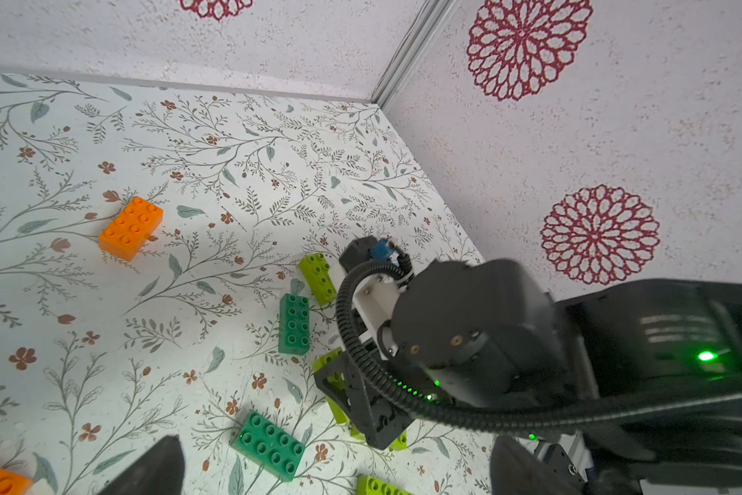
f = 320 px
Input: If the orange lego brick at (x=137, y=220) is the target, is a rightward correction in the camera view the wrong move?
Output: Yes
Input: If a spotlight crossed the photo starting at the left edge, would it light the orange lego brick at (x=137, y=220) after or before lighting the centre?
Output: Before
